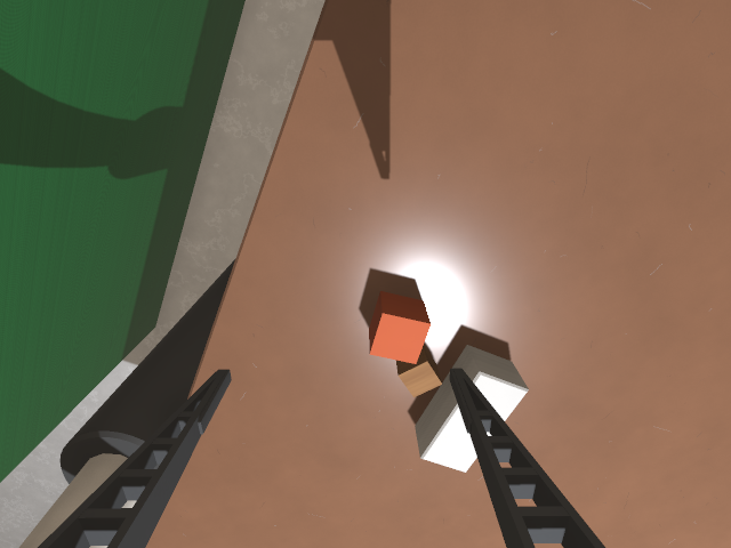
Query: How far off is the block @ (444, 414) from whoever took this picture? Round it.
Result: about 0.26 m
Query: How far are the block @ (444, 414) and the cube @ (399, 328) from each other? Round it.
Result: about 0.08 m
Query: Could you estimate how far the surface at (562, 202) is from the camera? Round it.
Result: about 0.23 m
